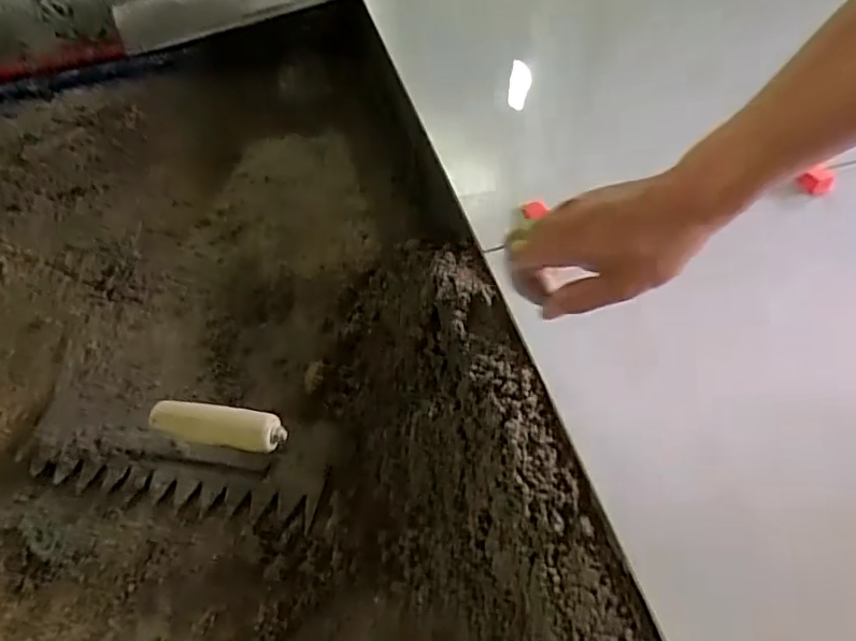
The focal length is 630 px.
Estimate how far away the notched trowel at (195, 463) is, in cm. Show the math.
Opposite edges: (35, 431), (325, 478)
Real size ~ 25.0 cm
Size in the image = sqrt((325 - 35)**2 + (478 - 431)**2) = 294 px
Distance from the camera = focal length * real size / size in the image = 630 * 25.0 / 294 = 53.6 cm
